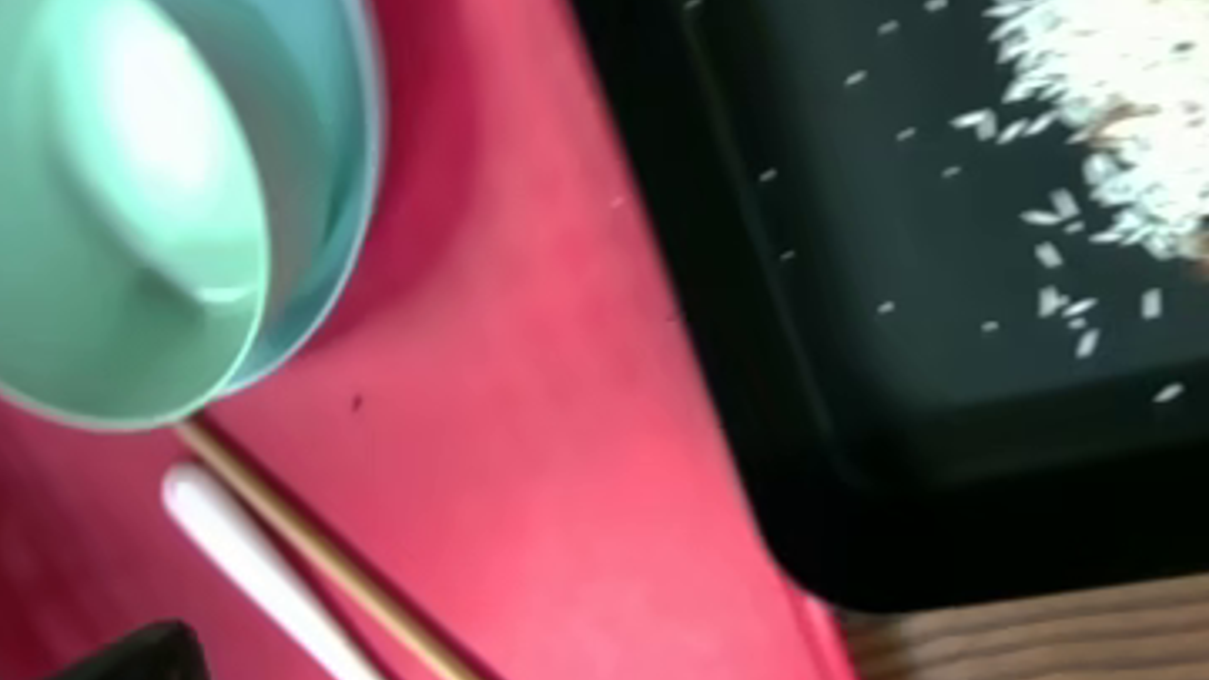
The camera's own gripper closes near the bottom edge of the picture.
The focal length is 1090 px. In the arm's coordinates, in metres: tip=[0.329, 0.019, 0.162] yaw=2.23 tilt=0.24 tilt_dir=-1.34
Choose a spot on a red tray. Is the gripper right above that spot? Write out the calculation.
Red tray: at (483, 427)
Going straight down, the gripper lands at: (895, 200)
Offset right in the picture: about -0.109 m
Offset up in the picture: about -0.072 m
Picture right, in the arm's axes = (cos(yaw), sin(yaw)) = (cos(2.23), sin(2.23)) = (-0.612, 0.790)
Picture up, in the arm's axes = (-sin(yaw), cos(yaw)) = (-0.790, -0.612)
Move = offset right * picture right + offset up * picture up = -0.109 * (-0.612, 0.790) + (-0.072) * (-0.790, -0.612) = (0.124, -0.042) m
Target = tip + move = (0.329, 0.019) + (0.124, -0.042) = (0.453, -0.023) m
Length of the move = sqrt(0.124^2 + (-0.042)^2) = 0.131 m
Lined up (within 0.02 m)? 0.131 >= 0.02, so no
